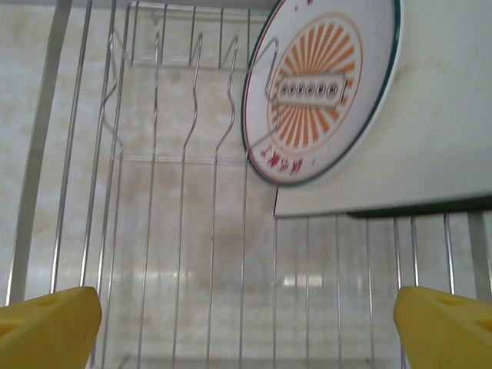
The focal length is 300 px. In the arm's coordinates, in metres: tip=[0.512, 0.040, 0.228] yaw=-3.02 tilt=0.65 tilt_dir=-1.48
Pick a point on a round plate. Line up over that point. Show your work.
Round plate: pixel (339, 45)
Going straight down, the gripper lands at: (241, 265)
Gap right in the picture ≈ 0.070 m
Gap up in the picture ≈ 0.161 m
Picture right, in the arm's axes = (cos(yaw), sin(yaw)) = (cos(-3.02), sin(-3.02)) = (-0.993, -0.121)
Picture up, in the arm's axes = (-sin(yaw), cos(yaw)) = (0.121, -0.993)
Move = gap right * picture right + gap up * picture up = 0.070 * (-0.993, -0.121) + 0.161 * (0.121, -0.993) = (-0.050, -0.168) m
Goal = tip + move = (0.512, 0.040) + (-0.050, -0.168) = (0.462, -0.128) m
Length of the move = sqrt((-0.050)^2 + (-0.168)^2) = 0.175 m
Already lined up (within 0.02 m)? 0.175 >= 0.02, so no
